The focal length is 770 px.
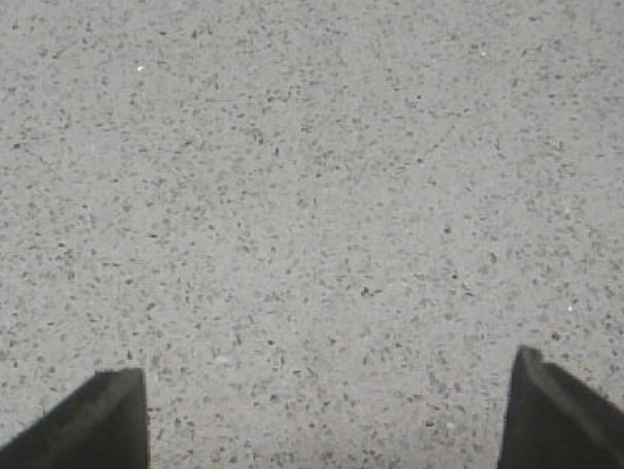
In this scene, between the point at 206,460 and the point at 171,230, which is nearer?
the point at 206,460

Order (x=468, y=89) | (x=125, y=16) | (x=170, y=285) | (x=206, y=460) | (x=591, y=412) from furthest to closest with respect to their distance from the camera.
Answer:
(x=125, y=16)
(x=468, y=89)
(x=170, y=285)
(x=206, y=460)
(x=591, y=412)

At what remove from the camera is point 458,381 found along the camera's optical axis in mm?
265

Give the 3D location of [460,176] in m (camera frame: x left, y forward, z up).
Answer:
(-0.058, 0.306, 0.023)

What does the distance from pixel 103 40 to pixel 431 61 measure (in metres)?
0.143

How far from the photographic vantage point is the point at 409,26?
0.345 m

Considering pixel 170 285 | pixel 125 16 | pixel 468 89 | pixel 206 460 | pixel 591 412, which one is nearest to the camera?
pixel 591 412

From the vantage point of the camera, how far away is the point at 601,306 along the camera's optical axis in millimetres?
278

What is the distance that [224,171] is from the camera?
1.010 feet

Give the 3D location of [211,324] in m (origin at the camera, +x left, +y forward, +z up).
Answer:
(0.036, 0.276, -0.032)

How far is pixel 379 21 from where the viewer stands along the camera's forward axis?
0.347m

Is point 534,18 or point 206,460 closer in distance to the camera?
point 206,460

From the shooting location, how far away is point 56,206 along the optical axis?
301 millimetres

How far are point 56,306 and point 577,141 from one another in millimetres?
211

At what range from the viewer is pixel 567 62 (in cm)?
33.3

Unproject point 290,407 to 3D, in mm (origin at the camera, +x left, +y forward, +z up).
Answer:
(7, 261, -58)

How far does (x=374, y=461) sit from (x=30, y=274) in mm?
141

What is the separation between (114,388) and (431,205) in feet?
0.684

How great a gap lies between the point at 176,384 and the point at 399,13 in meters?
0.192

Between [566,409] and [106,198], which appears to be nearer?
[566,409]

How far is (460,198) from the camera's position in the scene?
301 mm

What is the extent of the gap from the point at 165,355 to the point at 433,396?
0.093 metres

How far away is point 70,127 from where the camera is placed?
1.045 feet
